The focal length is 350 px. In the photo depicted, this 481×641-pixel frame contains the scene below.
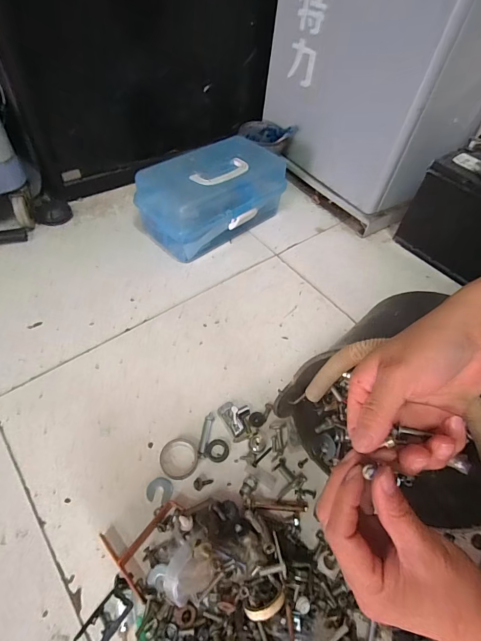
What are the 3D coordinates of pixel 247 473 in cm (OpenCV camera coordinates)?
(1.0, 22.0, 50.3)

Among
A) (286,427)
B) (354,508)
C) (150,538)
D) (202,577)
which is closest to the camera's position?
(354,508)

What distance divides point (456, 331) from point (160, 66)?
90.8cm

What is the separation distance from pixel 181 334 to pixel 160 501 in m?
0.279

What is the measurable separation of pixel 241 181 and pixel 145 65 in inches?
14.57

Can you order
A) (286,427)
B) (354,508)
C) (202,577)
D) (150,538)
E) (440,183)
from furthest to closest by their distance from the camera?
(440,183), (286,427), (150,538), (202,577), (354,508)

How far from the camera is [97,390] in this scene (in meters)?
0.567

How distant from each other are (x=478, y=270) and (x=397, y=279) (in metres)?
0.193

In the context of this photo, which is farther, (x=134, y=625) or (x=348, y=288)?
(x=348, y=288)

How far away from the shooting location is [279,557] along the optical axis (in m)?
0.417

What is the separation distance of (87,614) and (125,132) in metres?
0.960

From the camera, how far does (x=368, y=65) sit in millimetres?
786

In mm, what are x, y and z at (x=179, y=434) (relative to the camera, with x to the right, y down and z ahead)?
(-93, 173, 531)

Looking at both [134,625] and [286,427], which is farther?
[286,427]

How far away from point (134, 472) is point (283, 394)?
0.245 meters

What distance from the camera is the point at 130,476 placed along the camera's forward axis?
1.623 feet

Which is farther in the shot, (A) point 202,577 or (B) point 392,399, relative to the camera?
(A) point 202,577

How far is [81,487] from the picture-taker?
19.02 inches

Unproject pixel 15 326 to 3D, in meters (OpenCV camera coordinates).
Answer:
(-0.408, 0.011, 0.634)

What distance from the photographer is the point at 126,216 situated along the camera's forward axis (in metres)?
0.873

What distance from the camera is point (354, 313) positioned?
0.714 meters

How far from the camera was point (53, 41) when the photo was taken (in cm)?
70.9

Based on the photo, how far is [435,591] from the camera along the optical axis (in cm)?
22.0
